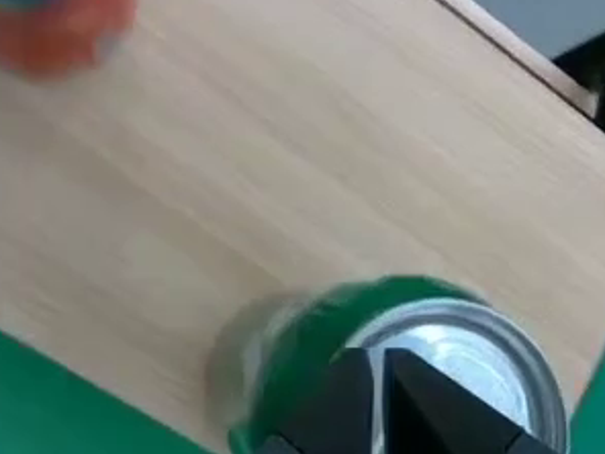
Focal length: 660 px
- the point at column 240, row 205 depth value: 245 mm
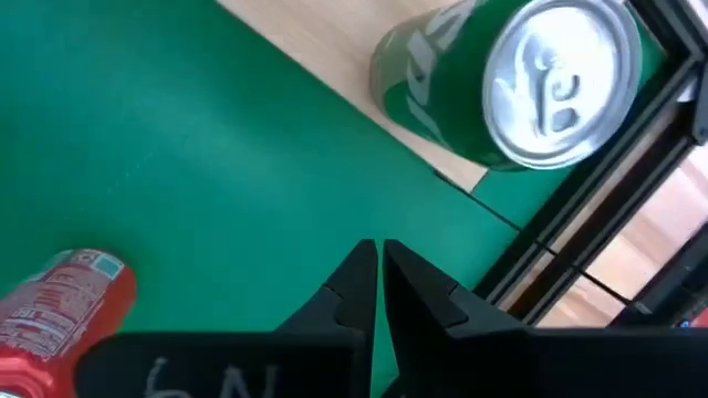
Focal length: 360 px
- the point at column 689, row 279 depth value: 398 mm
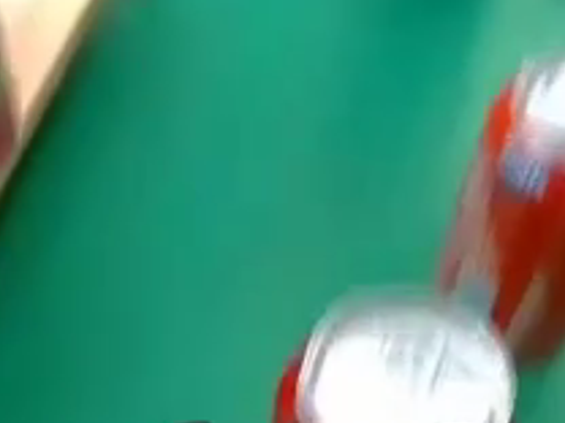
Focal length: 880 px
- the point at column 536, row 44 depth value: 513 mm
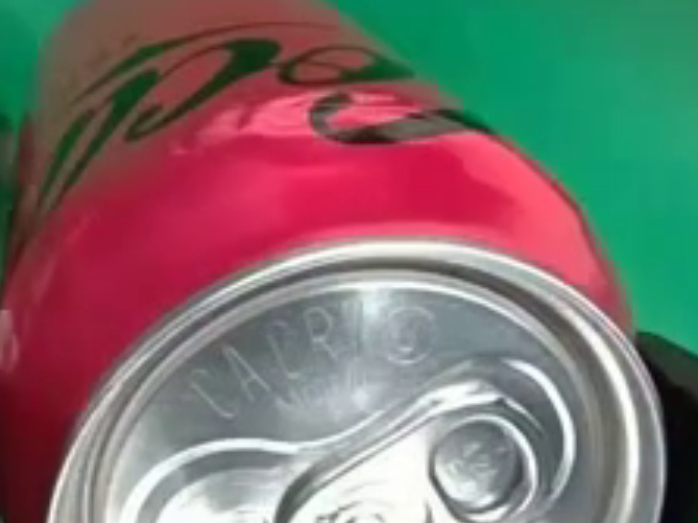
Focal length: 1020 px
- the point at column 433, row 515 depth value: 88 mm
